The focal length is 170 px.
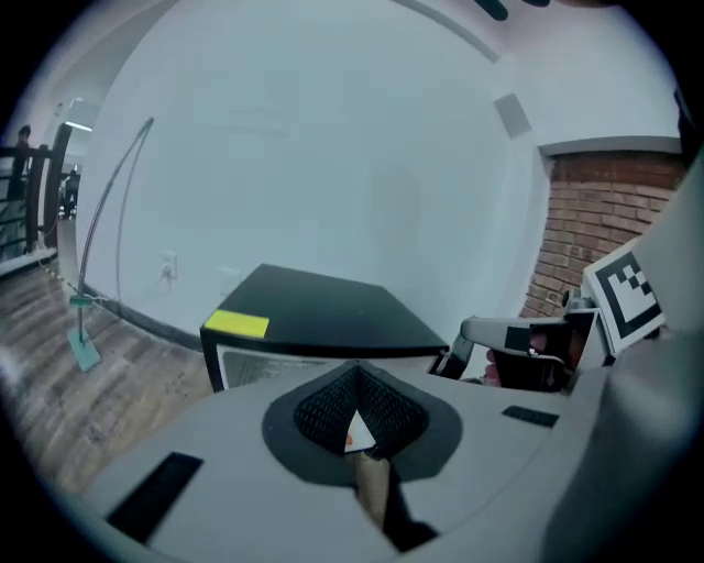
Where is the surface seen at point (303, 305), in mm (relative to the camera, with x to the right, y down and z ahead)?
(-89, 46, 285)

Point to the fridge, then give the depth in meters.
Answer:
(319, 313), 0.273 meters

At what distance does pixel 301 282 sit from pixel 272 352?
0.752 ft

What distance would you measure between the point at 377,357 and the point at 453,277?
584 mm

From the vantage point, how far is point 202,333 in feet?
0.50

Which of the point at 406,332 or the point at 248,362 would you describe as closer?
the point at 248,362

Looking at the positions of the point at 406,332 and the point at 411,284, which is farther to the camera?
the point at 411,284

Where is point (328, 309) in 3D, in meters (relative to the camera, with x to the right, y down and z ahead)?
(-0.046, 0.055, 0.299)

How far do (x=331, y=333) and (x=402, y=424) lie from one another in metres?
0.17

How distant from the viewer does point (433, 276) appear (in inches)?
24.47

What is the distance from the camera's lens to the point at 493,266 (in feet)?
2.10

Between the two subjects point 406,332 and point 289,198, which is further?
point 289,198

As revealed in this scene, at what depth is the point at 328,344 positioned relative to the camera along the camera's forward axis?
20.7 centimetres

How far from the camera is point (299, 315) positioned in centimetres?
25.2

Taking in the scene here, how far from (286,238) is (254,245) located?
108mm

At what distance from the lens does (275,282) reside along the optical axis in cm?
34.5

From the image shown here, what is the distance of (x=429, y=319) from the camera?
68.0cm

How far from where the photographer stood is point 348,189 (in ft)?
1.56
